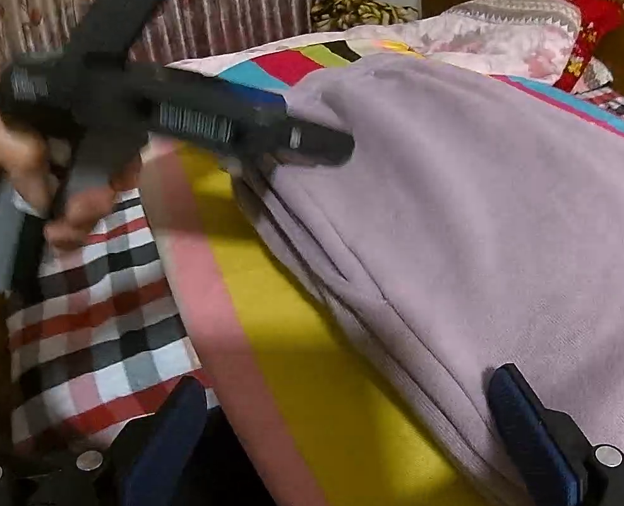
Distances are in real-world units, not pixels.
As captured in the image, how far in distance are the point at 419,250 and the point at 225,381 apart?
9.3 centimetres

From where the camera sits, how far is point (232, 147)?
156 millimetres

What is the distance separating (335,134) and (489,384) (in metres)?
0.137

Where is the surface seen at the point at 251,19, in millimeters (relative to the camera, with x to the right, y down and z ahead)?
(-361, -1308, 1886)

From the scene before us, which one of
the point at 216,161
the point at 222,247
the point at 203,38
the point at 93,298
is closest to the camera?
the point at 222,247

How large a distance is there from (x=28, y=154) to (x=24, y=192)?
0.031m

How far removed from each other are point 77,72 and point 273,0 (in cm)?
224.4

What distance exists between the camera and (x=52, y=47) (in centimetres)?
136.1

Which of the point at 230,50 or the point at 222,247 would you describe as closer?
the point at 222,247

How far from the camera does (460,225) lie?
0.151 meters

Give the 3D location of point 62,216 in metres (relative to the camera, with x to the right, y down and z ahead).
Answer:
(-0.135, -0.022, 0.179)

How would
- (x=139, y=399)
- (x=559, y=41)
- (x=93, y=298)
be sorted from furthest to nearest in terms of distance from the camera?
(x=559, y=41) > (x=93, y=298) > (x=139, y=399)

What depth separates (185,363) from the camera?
402 millimetres

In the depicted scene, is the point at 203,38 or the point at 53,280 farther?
the point at 203,38

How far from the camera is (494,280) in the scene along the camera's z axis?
133mm

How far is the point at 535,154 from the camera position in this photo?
0.559 feet

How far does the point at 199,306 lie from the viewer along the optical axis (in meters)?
0.182

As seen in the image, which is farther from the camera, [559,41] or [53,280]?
[559,41]

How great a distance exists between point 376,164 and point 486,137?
0.204 ft

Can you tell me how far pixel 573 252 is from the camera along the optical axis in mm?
132

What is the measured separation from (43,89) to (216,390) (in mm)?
146

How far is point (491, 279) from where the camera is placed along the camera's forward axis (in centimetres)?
13.4

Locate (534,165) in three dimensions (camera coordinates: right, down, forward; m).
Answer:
(0.108, -0.045, 0.166)
